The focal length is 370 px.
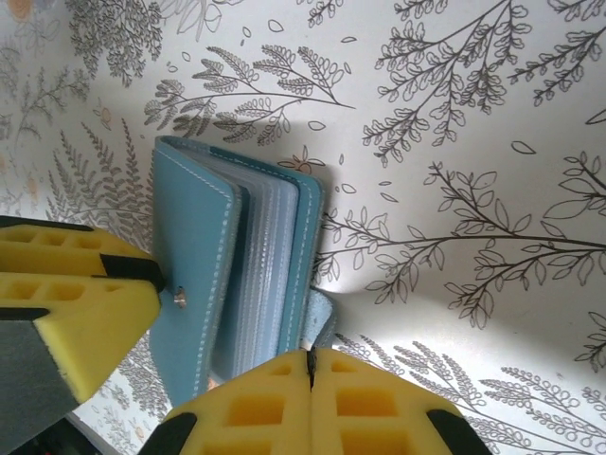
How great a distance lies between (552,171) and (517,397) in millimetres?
63

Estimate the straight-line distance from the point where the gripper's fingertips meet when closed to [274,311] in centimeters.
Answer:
3.8

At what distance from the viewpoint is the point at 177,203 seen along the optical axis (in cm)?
13.8

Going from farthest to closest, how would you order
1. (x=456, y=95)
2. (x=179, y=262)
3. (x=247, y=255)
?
(x=179, y=262), (x=247, y=255), (x=456, y=95)

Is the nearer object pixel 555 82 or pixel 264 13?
pixel 555 82

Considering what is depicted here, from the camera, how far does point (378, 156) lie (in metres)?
0.113

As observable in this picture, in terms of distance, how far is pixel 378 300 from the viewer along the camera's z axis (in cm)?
12.2

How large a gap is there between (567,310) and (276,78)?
11.1cm

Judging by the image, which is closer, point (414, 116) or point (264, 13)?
point (414, 116)

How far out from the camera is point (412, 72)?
0.102 meters

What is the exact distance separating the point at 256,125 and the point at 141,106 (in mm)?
74

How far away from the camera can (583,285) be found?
89 millimetres

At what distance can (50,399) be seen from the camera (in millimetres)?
115

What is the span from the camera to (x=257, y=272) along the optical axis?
0.402 feet

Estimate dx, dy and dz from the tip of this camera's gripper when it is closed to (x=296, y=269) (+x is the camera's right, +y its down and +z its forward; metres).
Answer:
(-0.004, -0.022, 0.030)

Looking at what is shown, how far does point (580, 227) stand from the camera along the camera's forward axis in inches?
3.42

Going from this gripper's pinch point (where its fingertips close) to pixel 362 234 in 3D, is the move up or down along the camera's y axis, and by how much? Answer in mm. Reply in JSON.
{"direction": "up", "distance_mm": 33}

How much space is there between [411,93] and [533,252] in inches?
2.10

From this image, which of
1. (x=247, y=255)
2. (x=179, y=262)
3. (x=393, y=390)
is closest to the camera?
(x=393, y=390)

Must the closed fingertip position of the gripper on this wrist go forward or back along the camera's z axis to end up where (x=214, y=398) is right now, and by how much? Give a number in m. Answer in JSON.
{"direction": "back", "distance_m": 0.026}

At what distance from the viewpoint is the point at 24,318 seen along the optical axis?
104 millimetres

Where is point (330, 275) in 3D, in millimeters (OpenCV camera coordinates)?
(9, 17, 131)

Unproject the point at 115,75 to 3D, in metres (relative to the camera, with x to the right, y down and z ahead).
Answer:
(-0.096, -0.076, 0.184)

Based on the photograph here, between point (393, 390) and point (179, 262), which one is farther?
point (179, 262)

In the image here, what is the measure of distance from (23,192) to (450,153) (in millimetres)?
318

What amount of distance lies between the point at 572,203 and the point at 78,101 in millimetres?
238

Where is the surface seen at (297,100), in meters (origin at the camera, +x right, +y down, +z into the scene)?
(-0.003, -0.043, 0.125)
